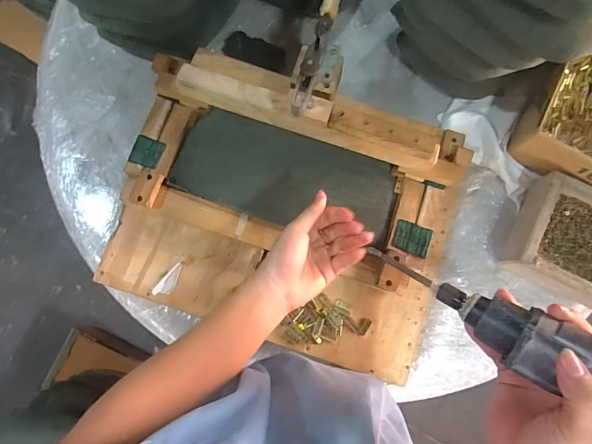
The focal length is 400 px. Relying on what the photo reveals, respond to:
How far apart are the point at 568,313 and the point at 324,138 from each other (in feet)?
1.302

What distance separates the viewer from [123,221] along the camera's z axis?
684 mm

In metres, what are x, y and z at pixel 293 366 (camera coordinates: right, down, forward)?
(-0.003, 0.165, 0.453)

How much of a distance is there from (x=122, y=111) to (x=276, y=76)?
0.971ft

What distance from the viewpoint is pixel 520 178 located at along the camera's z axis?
69.3 centimetres

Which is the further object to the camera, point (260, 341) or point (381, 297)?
point (381, 297)

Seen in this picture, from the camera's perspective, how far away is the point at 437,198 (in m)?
0.636

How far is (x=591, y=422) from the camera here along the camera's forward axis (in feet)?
0.886

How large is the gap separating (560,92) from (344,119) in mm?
423

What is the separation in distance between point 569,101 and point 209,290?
710 millimetres

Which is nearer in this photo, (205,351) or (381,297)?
(205,351)

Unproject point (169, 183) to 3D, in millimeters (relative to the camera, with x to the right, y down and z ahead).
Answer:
(-202, -61, 641)

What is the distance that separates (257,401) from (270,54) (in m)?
0.596

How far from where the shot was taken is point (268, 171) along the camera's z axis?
637 millimetres

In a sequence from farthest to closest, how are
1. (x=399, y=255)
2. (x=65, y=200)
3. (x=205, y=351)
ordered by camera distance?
(x=65, y=200), (x=399, y=255), (x=205, y=351)

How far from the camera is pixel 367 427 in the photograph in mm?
351

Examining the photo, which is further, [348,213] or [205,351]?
[348,213]

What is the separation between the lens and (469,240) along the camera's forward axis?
0.683 m

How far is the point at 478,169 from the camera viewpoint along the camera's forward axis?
0.691m

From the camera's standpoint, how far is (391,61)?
74.0 cm

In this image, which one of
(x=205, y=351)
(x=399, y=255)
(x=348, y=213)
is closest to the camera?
(x=205, y=351)

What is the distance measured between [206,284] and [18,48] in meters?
1.465

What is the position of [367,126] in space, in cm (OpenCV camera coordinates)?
(10.3, -13.7, 56.9)
